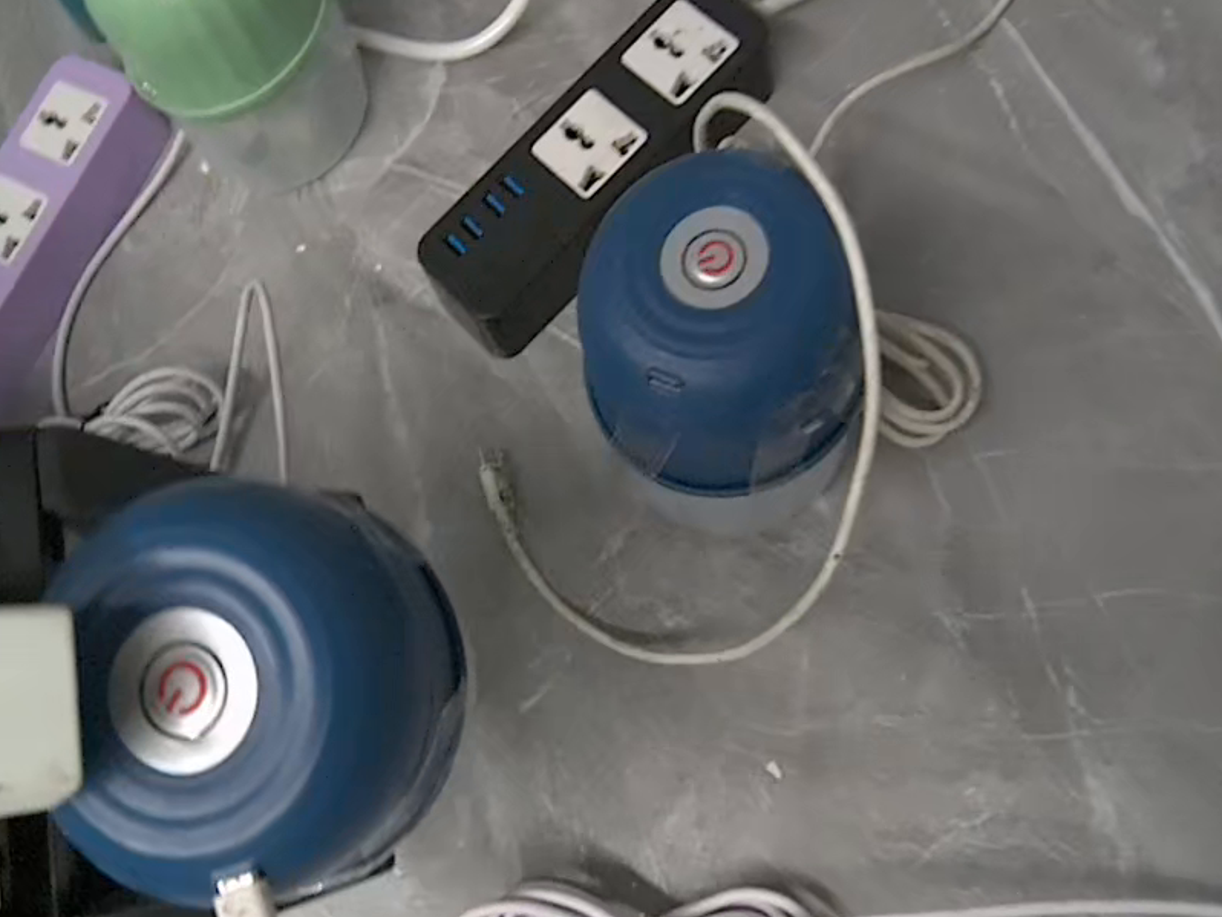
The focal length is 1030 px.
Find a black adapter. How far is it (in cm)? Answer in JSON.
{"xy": [504, 245], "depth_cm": 40.0}
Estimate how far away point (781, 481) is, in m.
0.32
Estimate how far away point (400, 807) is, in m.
0.23
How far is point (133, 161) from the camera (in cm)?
47.7
